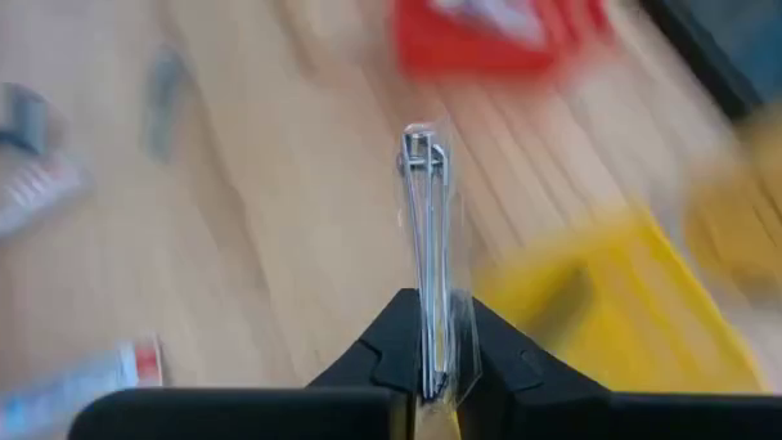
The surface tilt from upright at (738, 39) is 83 deg.
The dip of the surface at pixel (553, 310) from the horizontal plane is 3 deg.
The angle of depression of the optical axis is 66 deg.
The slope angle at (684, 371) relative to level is 69 deg.
